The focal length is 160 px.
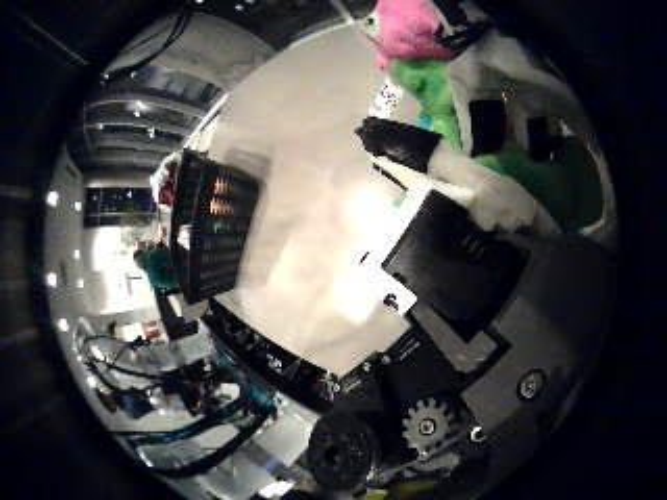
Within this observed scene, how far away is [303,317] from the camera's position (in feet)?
0.94

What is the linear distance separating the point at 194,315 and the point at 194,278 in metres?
3.21

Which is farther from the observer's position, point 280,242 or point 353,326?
point 280,242

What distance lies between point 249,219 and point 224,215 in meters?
0.07

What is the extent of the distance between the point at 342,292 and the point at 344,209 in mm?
131

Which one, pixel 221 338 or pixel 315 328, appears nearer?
pixel 315 328

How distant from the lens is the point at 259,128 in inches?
13.10

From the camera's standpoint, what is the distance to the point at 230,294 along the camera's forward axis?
42.5cm

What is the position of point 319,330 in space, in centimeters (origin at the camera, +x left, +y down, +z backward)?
(2.0, 15.6, -26.7)

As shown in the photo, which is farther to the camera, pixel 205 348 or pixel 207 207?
pixel 205 348

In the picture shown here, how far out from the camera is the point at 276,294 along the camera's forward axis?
1.044 feet

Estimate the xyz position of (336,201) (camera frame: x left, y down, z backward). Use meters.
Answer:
(-0.009, -0.071, -0.242)

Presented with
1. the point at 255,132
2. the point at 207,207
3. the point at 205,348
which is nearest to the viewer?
the point at 207,207

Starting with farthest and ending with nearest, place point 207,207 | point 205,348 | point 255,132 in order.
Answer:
point 205,348, point 255,132, point 207,207

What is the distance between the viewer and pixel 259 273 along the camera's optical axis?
342mm

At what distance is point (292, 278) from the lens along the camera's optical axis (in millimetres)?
291

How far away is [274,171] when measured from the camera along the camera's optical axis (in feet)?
1.01

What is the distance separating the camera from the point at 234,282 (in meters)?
0.39

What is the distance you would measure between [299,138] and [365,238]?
0.24 m

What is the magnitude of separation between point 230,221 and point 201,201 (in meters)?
0.09

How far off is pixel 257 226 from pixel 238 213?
51 mm

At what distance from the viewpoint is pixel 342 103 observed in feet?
0.73

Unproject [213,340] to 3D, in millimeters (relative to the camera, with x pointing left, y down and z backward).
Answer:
(421, 341, -417)
